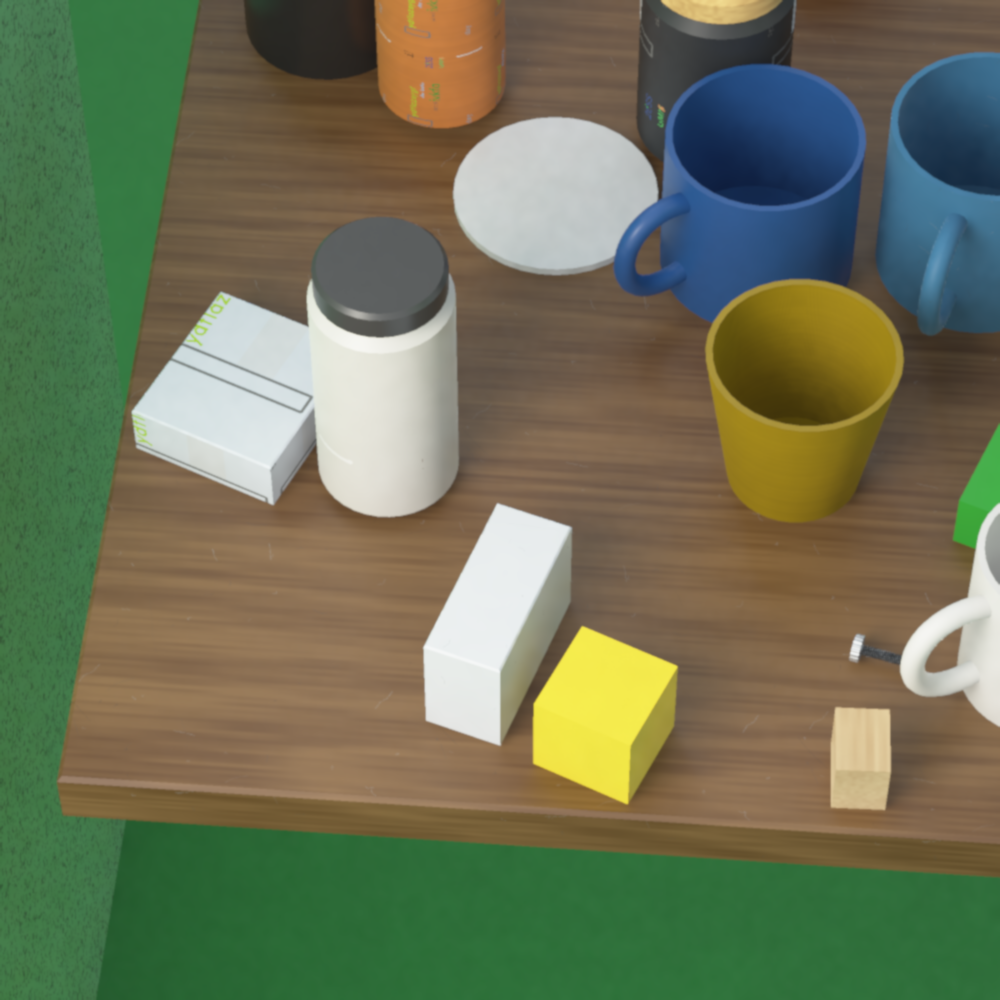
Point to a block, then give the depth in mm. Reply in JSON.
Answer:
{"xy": [860, 758], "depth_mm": 1497}

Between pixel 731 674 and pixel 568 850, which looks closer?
pixel 731 674

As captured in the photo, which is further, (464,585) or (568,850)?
(568,850)

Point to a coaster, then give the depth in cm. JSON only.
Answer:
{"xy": [552, 194], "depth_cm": 172.0}

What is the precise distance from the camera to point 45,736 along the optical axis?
209.5cm

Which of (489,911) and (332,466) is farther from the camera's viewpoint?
(489,911)

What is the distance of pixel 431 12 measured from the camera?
1682 mm

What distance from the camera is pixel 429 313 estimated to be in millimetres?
1510

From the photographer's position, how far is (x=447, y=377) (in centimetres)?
155.1

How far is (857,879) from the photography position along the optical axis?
2.397m

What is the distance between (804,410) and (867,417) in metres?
0.095

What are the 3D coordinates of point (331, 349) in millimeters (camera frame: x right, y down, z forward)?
(-70, -63, 1523)

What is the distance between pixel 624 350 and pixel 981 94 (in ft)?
0.663

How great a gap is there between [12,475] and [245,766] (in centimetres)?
45.8

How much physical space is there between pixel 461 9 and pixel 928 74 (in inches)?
8.54

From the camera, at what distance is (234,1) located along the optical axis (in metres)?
1.804

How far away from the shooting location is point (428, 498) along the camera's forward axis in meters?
1.601

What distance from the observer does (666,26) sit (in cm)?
165.9

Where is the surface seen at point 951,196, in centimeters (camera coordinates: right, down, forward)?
(19.9, -13.4, 160.6)
